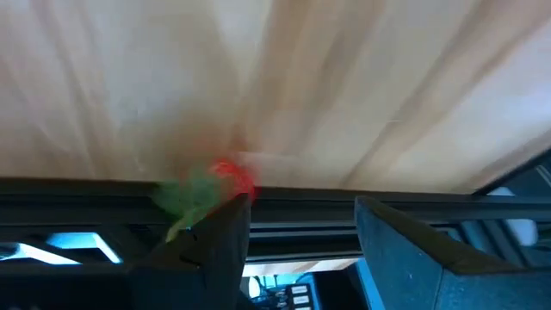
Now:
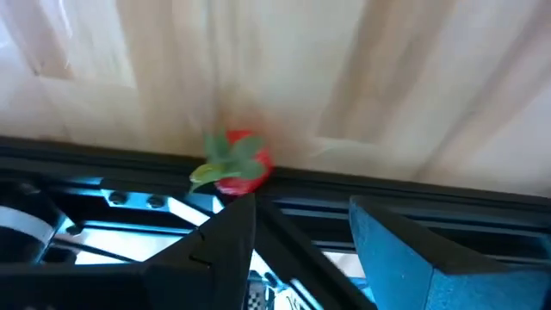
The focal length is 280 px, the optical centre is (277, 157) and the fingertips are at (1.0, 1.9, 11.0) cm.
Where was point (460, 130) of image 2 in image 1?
[387, 138]
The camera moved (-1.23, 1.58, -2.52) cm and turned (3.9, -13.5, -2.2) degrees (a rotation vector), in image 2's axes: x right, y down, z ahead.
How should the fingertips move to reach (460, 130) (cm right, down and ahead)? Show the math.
Match in image 1: (387, 138)
Lens distortion: small
Corrected for the turn = (387, 138) rotated by (-3.9, 13.5, 2.2) degrees = (473, 162)
Shift in y = 162 - 130 = 32 px
Pixels from centre = 162 - 157 = 5 px
Depth = (focal length * move down - pixels from centre * move ahead) / shift = (280 * 1.58 - 5 * (-2.52)) / 32 = (442.4 - (-12.6)) / 32 = 455 / 32 = 14.2 cm
Right of the camera = (x - centre x) * depth / focal length = (460 - 277) * 14.2 / 280 = 9.3 cm
Down from the camera = (y - centre y) * depth / focal length = (130 - 157) * 14.2 / 280 = -1.4 cm
From the fingertips = (right, down, depth) - fingertips = (9.3, -1.4, 14.2) - (1.0, 1.9, 11.0) = (8.3, -3.3, 3.2) cm
If I closed now, would that point be between the fingertips? no
